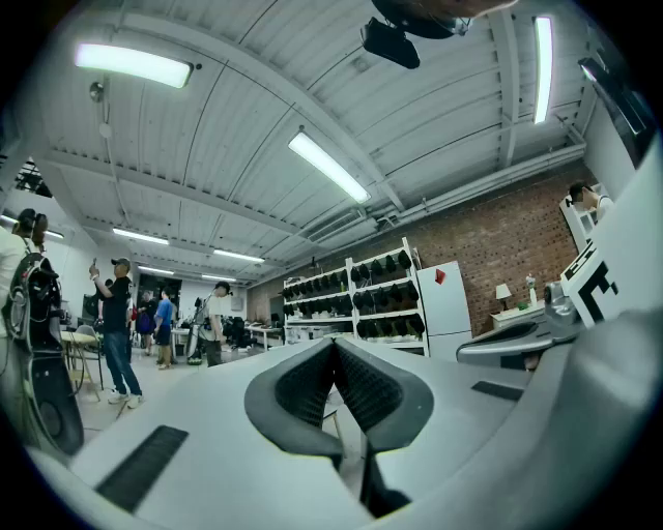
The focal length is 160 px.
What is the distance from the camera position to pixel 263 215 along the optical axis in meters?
2.88

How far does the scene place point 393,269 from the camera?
2297mm

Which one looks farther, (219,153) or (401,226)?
(401,226)

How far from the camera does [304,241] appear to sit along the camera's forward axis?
13.827 feet

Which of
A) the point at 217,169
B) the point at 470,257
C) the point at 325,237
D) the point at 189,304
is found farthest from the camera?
the point at 189,304

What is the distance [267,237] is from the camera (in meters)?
3.83

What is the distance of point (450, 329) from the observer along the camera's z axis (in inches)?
65.94

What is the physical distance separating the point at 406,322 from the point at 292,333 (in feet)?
8.86

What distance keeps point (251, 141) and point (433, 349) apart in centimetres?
356.4

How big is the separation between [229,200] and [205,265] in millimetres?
3962

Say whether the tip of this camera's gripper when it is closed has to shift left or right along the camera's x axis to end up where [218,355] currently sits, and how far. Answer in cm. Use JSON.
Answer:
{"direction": "left", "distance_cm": 156.3}

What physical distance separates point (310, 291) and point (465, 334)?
2913mm

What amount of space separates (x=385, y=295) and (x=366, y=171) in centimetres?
193.4

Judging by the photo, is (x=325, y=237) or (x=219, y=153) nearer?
(x=219, y=153)

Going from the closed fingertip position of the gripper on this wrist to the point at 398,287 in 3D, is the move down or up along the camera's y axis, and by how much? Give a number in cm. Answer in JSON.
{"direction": "down", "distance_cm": 31.4}

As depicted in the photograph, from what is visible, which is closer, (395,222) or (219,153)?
(219,153)

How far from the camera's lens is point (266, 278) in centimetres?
568.0

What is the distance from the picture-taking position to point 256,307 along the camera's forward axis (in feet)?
19.48

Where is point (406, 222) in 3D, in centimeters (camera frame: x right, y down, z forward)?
(145.2, -79.9, 279.3)

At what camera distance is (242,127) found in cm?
130.0

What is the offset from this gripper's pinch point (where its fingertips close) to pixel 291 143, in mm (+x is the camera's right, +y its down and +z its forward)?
(-387, -1209, 1152)

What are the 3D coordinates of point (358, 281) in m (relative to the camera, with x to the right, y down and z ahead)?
(0.493, 0.314, 2.740)

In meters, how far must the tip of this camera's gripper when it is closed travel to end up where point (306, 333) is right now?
3.55

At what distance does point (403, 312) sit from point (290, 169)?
8.649 ft

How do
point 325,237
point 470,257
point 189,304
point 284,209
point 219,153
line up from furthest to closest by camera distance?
point 189,304 > point 325,237 > point 284,209 > point 470,257 > point 219,153

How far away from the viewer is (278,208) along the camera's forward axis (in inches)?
110.96

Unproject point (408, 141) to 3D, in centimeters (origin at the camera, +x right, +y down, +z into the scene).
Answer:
(103.3, -163.4, 164.7)
